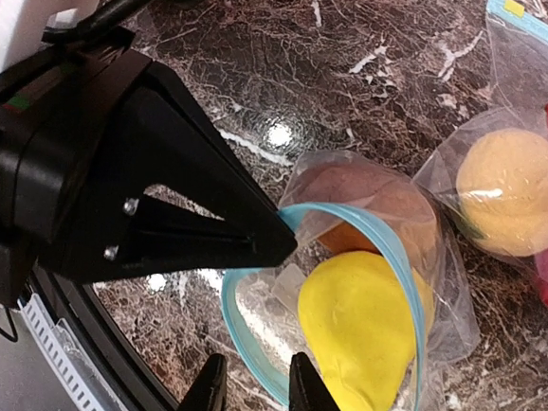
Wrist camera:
In this image, the depth of the surface at [180, 243] is roughly 0.108 meters.
Between the surface at [209, 404] and the surface at [418, 27], the one that lies farther from the camera is the surface at [418, 27].
Depth comparison of the surface at [447, 15] and the surface at [510, 226]: the farther is the surface at [447, 15].
The z-distance from the camera to the surface at [18, 221] is 0.047 meters.
The surface at [209, 404] lies at a distance from the surface at [418, 27] of about 0.287 meters.
Between the surface at [447, 15] and the surface at [483, 292], the distance is 0.225 meters.
From the lens, the surface at [483, 292] is about 0.192 meters away.
